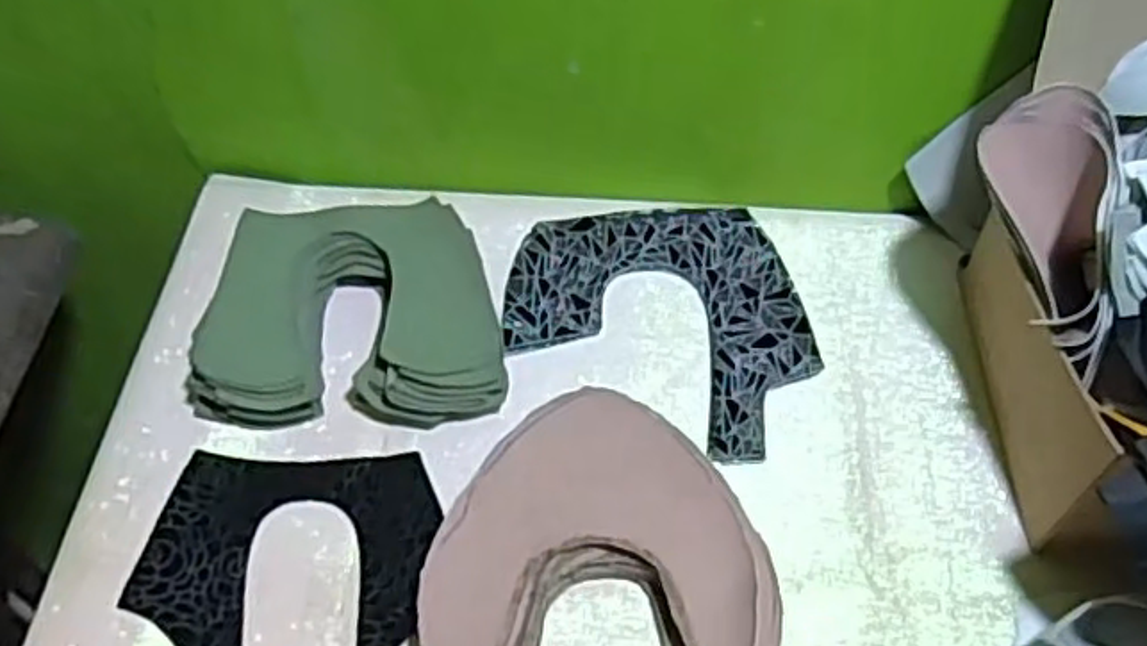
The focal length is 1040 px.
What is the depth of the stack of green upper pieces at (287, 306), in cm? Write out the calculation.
Endpoints: (187, 354), (505, 354)
Actual size: about 18.9 cm
Size in pixels = 505 - 187 = 318 px
Distance = focal length * actual size / size in pixels = 1040 * 18.9 / 318 = 61.8 cm
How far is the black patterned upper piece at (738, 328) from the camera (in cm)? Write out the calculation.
Endpoints: (503, 339), (816, 339)
Actual size: about 19.9 cm
Size in pixels = 816 - 503 = 313 px
Distance = focal length * actual size / size in pixels = 1040 * 19.9 / 313 = 66.1 cm
